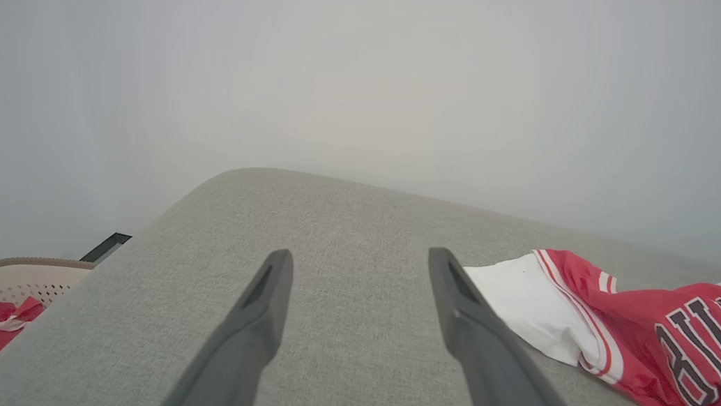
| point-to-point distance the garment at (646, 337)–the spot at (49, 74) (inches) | 35.5 |
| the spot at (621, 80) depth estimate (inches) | 20.7 |
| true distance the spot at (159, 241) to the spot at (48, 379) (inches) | 6.1 |
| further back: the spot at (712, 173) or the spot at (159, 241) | spot at (712, 173) |
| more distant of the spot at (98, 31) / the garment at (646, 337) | spot at (98, 31) |
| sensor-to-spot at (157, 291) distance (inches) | 11.7 |
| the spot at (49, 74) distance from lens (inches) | 23.0 |
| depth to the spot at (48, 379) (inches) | 8.8 |
